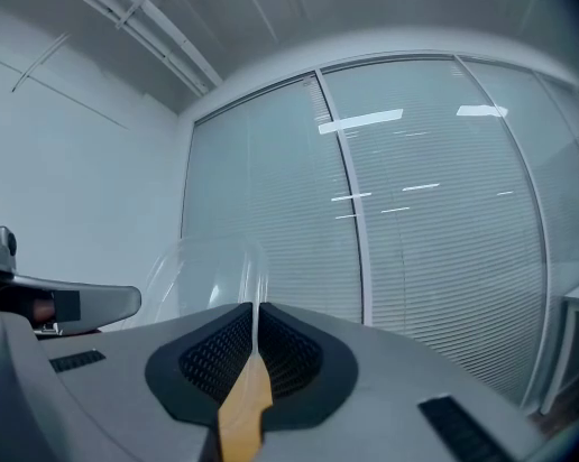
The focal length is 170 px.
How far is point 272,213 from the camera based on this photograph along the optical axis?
0.844 meters

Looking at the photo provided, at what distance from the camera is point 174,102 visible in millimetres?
1154

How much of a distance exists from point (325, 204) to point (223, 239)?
1.878ft

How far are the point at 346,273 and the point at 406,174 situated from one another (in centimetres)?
52.0

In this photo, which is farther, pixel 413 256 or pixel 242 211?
pixel 242 211

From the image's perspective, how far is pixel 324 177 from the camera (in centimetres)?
79.6

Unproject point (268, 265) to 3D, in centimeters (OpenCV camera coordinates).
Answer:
(-9.9, 16.8, 81.6)

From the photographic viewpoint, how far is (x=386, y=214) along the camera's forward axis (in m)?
0.701

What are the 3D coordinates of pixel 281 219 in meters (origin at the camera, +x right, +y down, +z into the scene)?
(-0.040, -0.057, 0.829)

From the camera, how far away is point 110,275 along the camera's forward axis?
2.184 feet

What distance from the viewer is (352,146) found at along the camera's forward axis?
0.771 metres

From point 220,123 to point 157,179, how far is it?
2.166 ft

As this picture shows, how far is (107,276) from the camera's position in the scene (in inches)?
25.36

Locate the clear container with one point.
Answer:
(204, 269)

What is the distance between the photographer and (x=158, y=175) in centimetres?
104.2

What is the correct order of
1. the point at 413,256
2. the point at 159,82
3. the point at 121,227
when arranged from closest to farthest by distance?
the point at 413,256 → the point at 121,227 → the point at 159,82

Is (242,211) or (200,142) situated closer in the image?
(242,211)

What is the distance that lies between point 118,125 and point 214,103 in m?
0.766
